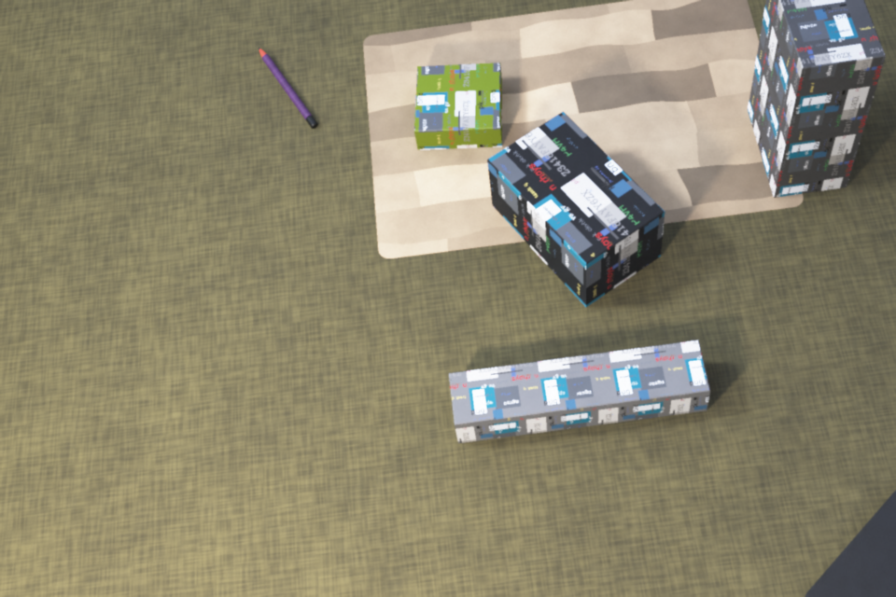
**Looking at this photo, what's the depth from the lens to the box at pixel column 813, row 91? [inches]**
approx. 37.7 inches

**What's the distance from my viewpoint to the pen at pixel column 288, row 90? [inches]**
approx. 46.3 inches

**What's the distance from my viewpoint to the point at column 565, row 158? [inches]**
approx. 40.7 inches

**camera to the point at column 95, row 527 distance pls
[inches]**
approx. 38.7 inches

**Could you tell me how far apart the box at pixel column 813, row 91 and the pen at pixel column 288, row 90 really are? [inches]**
approx. 18.8 inches

